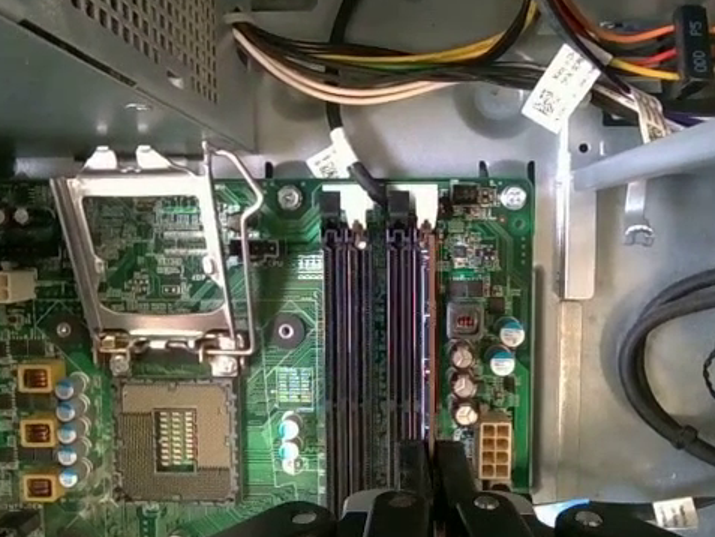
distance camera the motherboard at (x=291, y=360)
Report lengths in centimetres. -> Roughly 19.7 centimetres
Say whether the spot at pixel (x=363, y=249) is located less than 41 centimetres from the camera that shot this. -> Yep
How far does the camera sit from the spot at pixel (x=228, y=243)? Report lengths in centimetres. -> Roughly 19.1 centimetres
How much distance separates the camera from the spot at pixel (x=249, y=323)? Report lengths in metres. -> Roughly 0.191 metres
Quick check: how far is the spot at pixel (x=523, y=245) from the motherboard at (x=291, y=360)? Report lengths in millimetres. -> Roughly 85 millimetres
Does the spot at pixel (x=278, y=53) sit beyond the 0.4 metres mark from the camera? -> Nope
